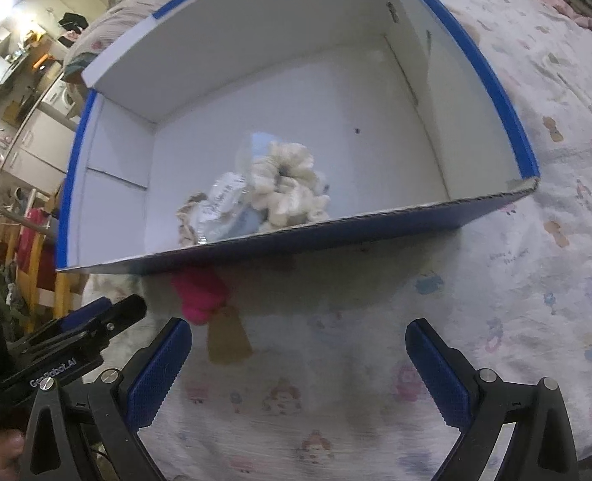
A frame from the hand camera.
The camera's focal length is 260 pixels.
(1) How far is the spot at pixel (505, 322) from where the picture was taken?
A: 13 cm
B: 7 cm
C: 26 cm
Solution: A: 13 cm
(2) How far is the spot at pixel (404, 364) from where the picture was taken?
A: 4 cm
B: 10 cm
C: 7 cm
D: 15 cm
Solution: D: 15 cm
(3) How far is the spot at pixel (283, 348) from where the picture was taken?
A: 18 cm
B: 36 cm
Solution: A: 18 cm
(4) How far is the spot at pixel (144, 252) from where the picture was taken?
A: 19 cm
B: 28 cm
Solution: B: 28 cm
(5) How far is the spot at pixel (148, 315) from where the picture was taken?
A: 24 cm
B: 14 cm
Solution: A: 24 cm
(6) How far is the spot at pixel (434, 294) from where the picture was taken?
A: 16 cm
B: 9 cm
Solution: A: 16 cm
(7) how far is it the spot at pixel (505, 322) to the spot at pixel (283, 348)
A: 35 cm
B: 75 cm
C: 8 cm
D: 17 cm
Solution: D: 17 cm
